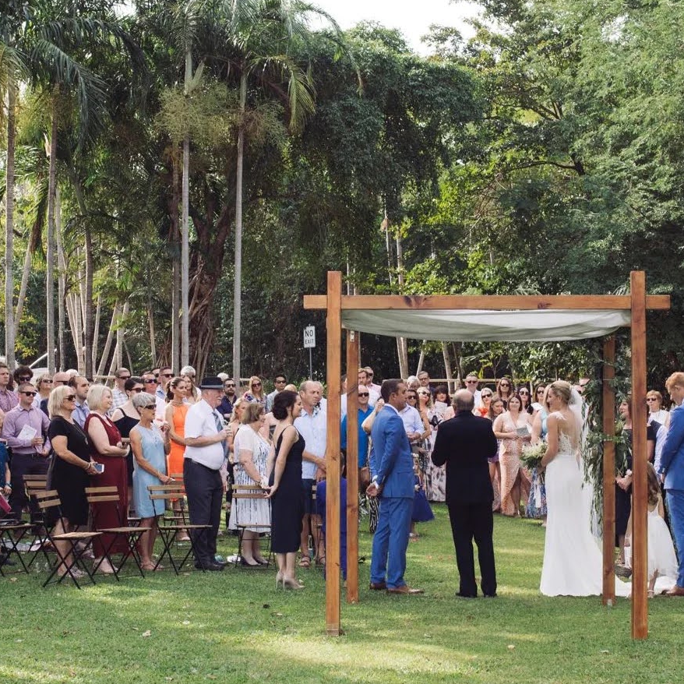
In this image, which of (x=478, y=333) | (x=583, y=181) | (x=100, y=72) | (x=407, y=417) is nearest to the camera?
(x=478, y=333)

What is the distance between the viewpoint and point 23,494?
14132 millimetres

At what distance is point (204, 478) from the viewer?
1323 cm

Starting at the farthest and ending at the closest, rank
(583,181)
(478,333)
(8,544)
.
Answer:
(583,181) > (8,544) > (478,333)

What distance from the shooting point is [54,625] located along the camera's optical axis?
9.70m

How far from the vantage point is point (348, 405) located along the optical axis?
35.6 ft

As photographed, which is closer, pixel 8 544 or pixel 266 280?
pixel 8 544

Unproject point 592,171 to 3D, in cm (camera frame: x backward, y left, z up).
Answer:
(-3690, -743, 508)

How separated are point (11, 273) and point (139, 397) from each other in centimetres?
1122

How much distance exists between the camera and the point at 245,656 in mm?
8753

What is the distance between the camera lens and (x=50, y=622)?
32.4 ft

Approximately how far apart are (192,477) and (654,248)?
2195 centimetres

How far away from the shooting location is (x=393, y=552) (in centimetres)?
1178

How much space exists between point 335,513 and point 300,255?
2503cm

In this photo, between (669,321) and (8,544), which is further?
(669,321)

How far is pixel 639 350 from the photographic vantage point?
31.5ft

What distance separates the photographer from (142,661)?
8522mm

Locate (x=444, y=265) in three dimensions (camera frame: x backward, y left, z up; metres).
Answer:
(-39.02, -3.22, 2.41)

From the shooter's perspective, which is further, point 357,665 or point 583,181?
point 583,181

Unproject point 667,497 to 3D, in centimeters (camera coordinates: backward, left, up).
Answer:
(-1190, -309, -148)

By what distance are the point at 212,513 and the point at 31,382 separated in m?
2.81

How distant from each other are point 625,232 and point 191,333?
11.5 m

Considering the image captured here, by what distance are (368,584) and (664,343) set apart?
21553mm
